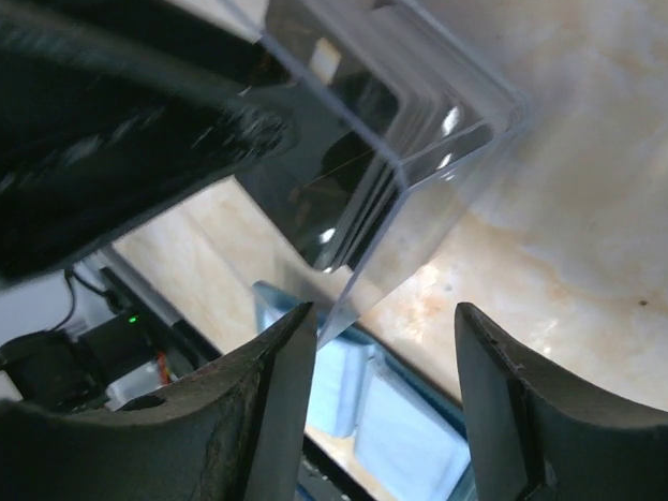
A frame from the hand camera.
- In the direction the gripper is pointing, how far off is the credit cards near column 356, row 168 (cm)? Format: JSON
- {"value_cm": 3.0}
